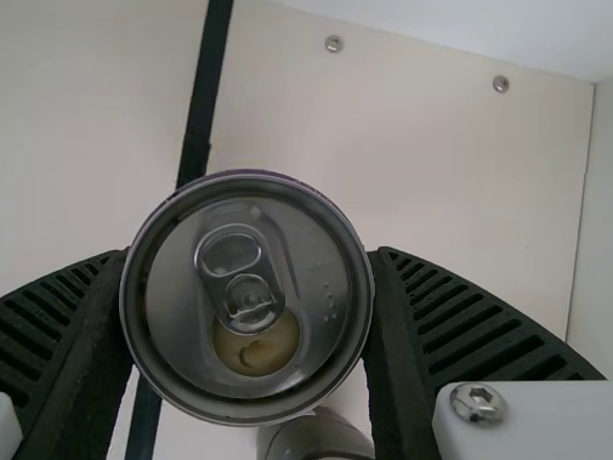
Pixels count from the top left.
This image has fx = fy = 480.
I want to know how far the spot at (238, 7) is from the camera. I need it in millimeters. about 351 mm
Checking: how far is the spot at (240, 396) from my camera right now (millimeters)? about 101 mm
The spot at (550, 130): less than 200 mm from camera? no
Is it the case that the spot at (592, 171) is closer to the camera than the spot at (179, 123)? no
